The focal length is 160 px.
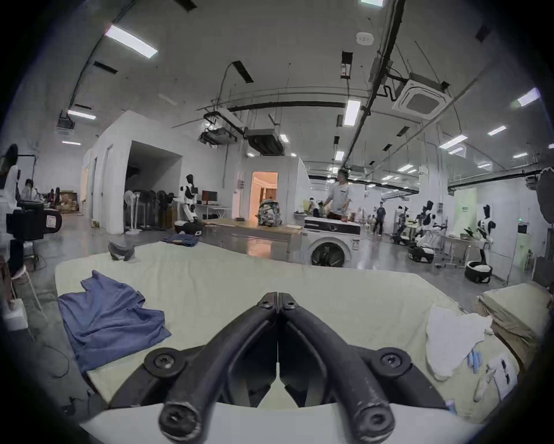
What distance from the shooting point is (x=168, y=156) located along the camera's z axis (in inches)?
175.60

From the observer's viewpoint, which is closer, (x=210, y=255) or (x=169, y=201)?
(x=210, y=255)

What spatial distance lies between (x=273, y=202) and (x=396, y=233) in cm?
630.3

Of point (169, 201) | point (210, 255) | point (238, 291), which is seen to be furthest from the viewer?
point (169, 201)

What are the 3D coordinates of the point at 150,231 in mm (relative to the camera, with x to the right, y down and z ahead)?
(-3512, 254, 3674)

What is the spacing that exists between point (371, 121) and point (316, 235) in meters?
7.169

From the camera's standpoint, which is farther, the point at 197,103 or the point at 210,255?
the point at 197,103

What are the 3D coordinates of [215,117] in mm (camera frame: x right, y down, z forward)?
(-2196, -3731, 4848)

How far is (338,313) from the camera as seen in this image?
52.7 centimetres

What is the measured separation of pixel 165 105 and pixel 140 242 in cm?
653.0

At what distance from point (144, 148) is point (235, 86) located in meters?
3.831

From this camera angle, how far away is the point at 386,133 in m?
6.089

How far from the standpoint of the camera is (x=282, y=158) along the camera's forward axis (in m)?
6.499

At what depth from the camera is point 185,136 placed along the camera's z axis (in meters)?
4.518

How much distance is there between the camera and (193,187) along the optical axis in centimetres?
371.5

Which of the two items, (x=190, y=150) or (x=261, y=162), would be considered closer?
(x=190, y=150)

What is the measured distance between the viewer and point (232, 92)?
4858 millimetres

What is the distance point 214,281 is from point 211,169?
619.7 cm

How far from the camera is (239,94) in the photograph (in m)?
4.976

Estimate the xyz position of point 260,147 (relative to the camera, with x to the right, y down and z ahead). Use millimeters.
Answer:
(-621, -2870, 5918)

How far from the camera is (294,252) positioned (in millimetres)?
1614

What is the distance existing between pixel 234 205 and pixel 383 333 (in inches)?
255.54

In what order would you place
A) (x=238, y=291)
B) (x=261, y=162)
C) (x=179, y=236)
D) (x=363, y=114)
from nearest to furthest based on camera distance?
(x=238, y=291) → (x=179, y=236) → (x=363, y=114) → (x=261, y=162)
